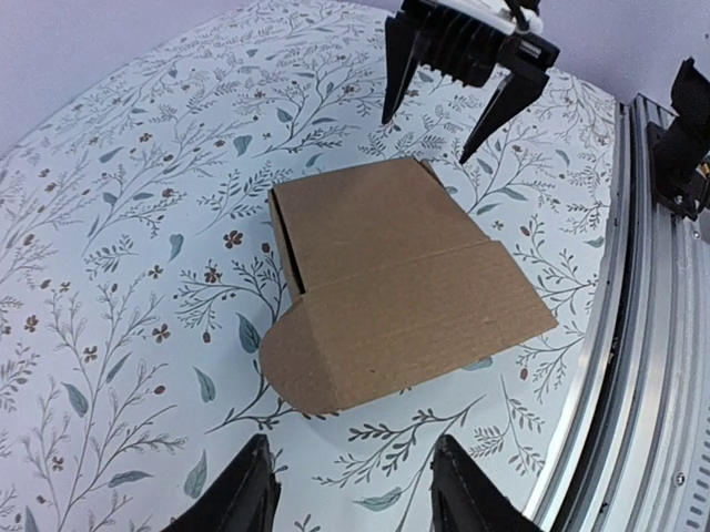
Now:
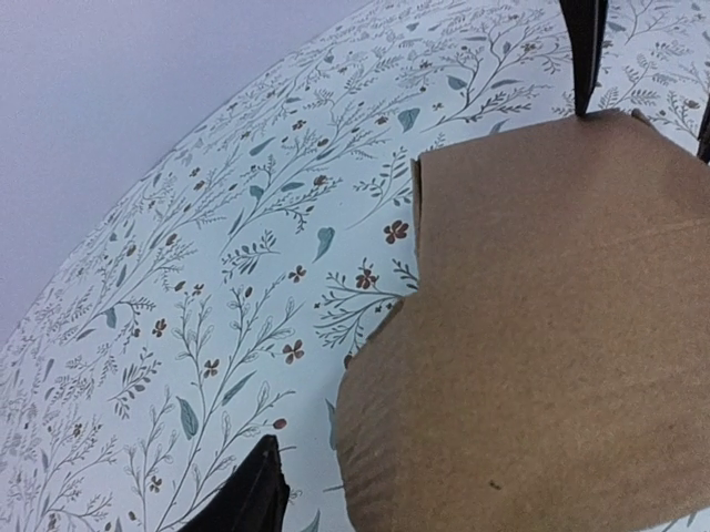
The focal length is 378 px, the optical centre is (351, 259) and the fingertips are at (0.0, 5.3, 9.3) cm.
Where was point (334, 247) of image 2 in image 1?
[184, 250]
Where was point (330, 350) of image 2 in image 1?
[190, 330]
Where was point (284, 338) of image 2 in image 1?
[152, 323]
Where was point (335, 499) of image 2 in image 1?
[216, 437]
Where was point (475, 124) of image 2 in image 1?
[296, 155]
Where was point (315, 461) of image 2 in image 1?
[194, 413]
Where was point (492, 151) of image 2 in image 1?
[326, 188]
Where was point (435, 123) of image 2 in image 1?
[264, 151]
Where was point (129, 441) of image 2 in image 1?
[21, 432]
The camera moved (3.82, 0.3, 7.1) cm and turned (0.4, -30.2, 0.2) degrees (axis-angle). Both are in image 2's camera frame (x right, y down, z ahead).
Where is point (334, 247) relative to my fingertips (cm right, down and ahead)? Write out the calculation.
In image 1: (184, 250)
Lens distortion: too large to triangulate
Estimated depth ≈ 24.2 cm
Right of the camera = (x - centre x) * depth / focal length = (334 - 351) * 24.2 / 378 = -1.1 cm
Down from the camera = (y - centre y) * depth / focal length = (247 - 259) * 24.2 / 378 = -0.8 cm
Offset = (right, down, depth) - fingertips = (-1.1, -0.8, 24.2) - (0.0, 5.3, 9.3) = (-1.1, -6.1, 14.9) cm
Between the fingers? no
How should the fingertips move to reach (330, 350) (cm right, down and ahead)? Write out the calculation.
In image 1: (190, 330)
Lens distortion: too large to triangulate
Estimated depth ≈ 19.8 cm
Right of the camera ≈ -1.2 cm
Down from the camera ≈ 4.9 cm
Offset = (right, down, depth) - fingertips = (-1.2, 4.9, 19.8) - (0.0, 5.3, 9.3) = (-1.2, -0.4, 10.5) cm
Between the fingers? no
